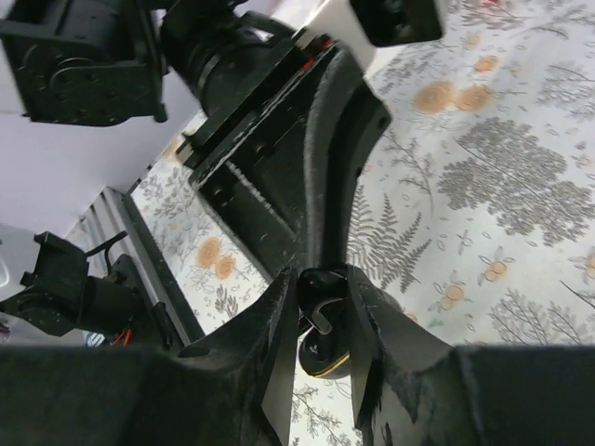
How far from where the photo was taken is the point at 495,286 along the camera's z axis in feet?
0.909

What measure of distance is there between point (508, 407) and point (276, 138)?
175 mm

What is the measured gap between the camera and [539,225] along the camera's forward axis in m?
0.276

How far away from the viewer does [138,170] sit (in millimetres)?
765

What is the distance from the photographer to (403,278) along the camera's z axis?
323 mm

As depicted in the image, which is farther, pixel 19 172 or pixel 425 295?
pixel 19 172

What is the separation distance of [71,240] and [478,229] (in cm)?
69.9

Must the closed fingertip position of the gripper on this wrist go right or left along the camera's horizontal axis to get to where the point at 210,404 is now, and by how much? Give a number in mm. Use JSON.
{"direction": "left", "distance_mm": 20}

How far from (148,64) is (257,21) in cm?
6.9

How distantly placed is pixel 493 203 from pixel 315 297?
224mm

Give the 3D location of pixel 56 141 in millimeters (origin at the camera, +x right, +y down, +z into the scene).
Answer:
(-387, -131, 672)

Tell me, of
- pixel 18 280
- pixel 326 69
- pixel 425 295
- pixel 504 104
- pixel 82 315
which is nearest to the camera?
pixel 326 69

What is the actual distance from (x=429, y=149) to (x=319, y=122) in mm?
214

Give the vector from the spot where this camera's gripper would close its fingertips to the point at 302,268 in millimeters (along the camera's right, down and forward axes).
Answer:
(-7, 0, 30)

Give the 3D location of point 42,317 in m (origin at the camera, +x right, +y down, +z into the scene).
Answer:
(-0.258, 0.096, 0.422)

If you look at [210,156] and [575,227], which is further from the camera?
[575,227]

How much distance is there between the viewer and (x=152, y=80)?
238mm

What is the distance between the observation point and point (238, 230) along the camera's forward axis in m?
0.195

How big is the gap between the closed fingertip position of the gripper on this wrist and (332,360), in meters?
0.052

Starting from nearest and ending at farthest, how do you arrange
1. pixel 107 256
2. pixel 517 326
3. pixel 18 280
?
pixel 517 326
pixel 18 280
pixel 107 256

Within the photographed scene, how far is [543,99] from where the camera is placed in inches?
12.40

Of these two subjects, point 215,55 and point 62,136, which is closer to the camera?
point 215,55

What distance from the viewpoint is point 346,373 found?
0.193 metres

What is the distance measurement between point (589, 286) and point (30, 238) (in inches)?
18.99

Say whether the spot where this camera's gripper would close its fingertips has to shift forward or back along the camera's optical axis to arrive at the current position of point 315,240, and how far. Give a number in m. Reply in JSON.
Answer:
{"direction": "forward", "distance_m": 0.031}

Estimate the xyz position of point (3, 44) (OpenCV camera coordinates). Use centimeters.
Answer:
(-15.1, -9.2, 21.8)

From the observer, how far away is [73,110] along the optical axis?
0.248m
